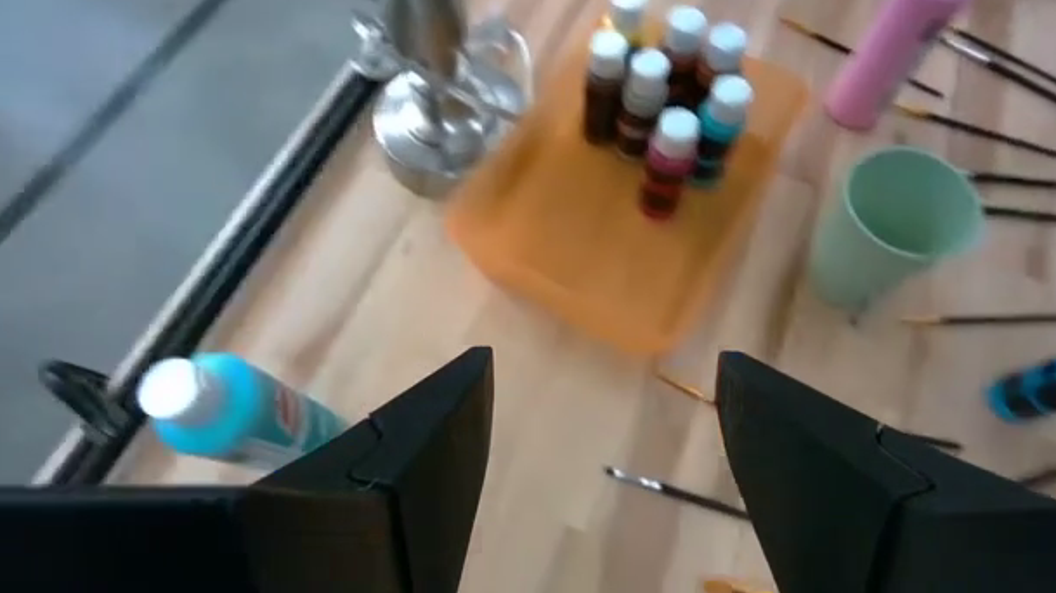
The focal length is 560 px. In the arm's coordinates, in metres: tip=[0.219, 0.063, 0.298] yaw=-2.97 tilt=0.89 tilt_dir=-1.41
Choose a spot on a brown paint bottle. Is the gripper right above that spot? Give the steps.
Brown paint bottle: at (607, 42)
Where the gripper would land: (567, 551)
Error right in the picture: about 0.030 m
Error up in the picture: about 0.327 m
Picture right, in the arm's axes = (cos(yaw), sin(yaw)) = (cos(-2.97), sin(-2.97)) = (-0.985, -0.171)
Picture up, in the arm's axes = (-sin(yaw), cos(yaw)) = (0.171, -0.985)
Move = error right * picture right + error up * picture up = 0.030 * (-0.985, -0.171) + 0.327 * (0.171, -0.985) = (0.026, -0.327) m
Goal = tip + move = (0.219, 0.063) + (0.026, -0.327) = (0.245, -0.264) m
Length of the move = sqrt(0.026^2 + (-0.327)^2) = 0.328 m
Lined up (within 0.02 m)? 0.328 >= 0.02, so no
